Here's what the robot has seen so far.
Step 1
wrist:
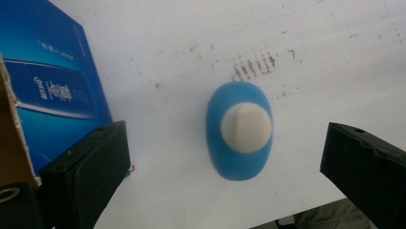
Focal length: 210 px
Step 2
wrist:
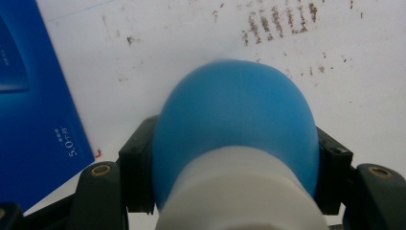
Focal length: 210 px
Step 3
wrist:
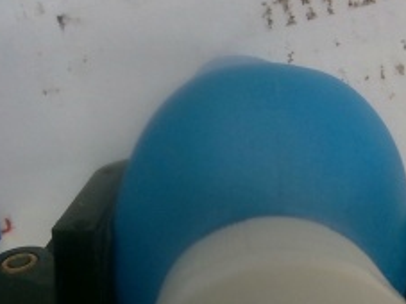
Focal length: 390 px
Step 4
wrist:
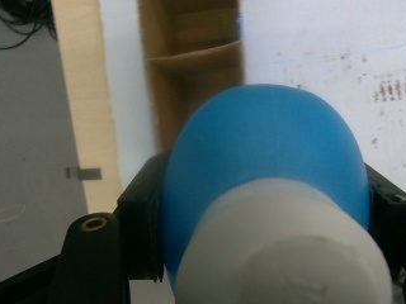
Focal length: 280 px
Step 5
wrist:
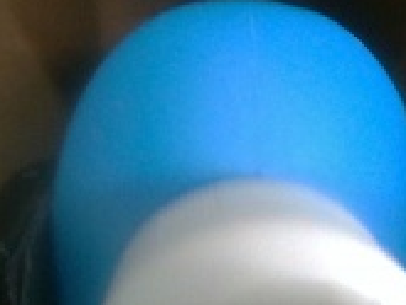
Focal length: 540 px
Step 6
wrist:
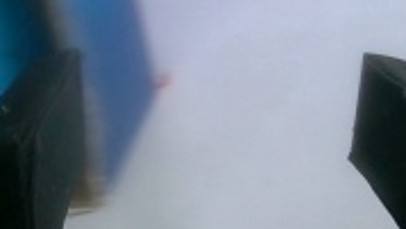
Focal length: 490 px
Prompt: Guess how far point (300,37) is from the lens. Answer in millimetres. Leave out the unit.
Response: 329

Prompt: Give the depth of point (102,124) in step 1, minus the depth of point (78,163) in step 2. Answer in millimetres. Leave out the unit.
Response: 67

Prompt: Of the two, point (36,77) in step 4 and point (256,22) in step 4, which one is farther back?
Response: point (36,77) in step 4

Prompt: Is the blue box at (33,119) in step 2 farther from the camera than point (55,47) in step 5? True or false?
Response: True

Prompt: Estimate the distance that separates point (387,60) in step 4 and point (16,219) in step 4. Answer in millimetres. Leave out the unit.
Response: 1516

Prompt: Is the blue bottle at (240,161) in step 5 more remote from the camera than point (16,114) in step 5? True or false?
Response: False

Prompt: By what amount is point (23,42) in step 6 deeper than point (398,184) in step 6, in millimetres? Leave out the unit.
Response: 89

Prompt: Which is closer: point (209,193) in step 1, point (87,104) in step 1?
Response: point (87,104) in step 1

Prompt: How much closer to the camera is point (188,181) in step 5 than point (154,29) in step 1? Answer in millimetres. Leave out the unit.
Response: 247

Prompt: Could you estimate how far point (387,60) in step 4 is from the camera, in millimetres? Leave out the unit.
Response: 386

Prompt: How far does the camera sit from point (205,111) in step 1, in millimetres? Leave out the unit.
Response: 321

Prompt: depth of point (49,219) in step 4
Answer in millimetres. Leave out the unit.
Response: 1285

